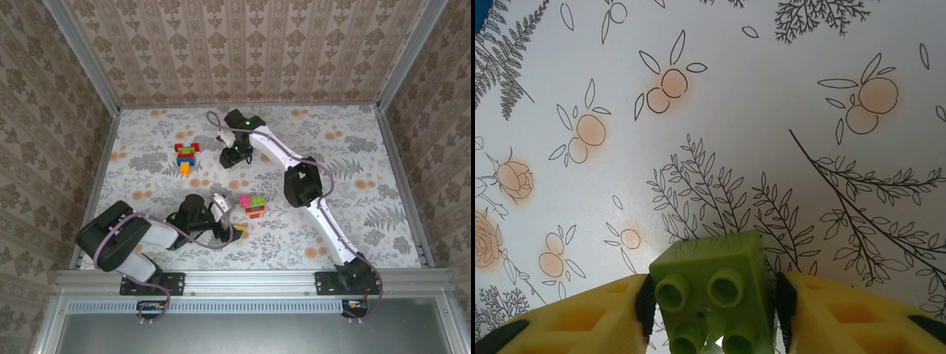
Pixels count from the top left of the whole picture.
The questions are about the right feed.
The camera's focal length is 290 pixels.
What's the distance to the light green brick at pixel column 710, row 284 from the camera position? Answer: 7.6 cm.
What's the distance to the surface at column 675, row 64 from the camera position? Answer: 9.4 cm.
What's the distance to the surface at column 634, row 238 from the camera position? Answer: 10.8 cm.
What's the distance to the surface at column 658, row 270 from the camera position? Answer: 8.5 cm.
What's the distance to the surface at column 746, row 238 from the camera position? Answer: 8.9 cm.
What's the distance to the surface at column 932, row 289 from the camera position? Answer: 8.3 cm.
